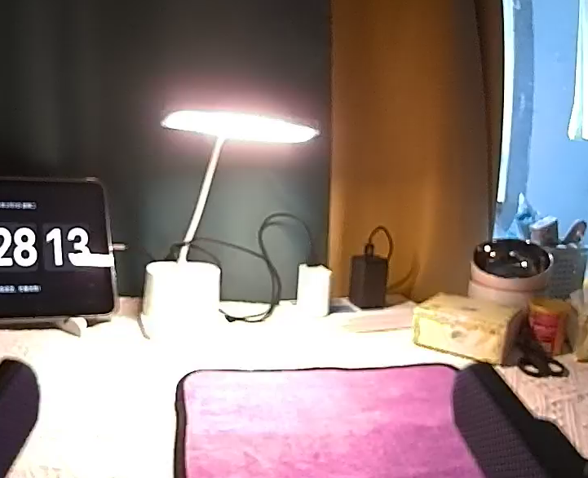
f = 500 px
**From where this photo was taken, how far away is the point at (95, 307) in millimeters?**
Somewhere near 558 mm.

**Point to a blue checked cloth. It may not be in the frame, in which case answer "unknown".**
unknown

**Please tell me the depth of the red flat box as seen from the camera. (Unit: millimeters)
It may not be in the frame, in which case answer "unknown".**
unknown

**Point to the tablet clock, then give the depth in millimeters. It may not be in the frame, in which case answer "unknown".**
(13, 250), 519 mm

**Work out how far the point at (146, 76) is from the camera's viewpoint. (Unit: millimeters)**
I'd estimate 592 mm.

